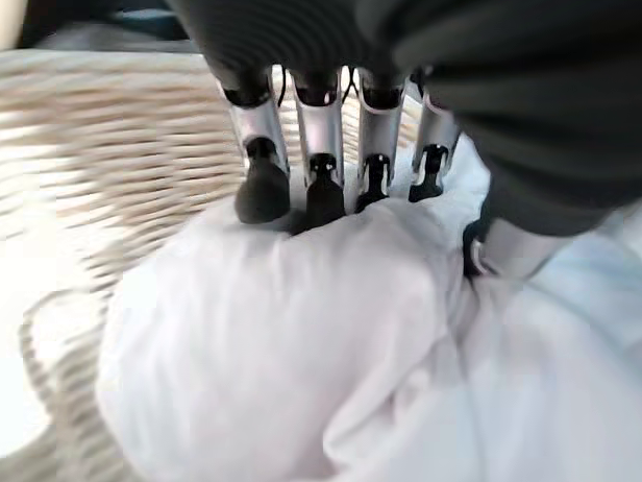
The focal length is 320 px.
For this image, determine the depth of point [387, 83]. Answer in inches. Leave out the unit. 4.8
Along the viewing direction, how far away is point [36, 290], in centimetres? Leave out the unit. 17.0
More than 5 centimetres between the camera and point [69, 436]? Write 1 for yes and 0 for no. 1
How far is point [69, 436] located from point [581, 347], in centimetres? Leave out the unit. 17.7
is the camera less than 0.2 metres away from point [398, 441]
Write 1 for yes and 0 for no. 1
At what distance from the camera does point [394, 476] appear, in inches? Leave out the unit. 3.0
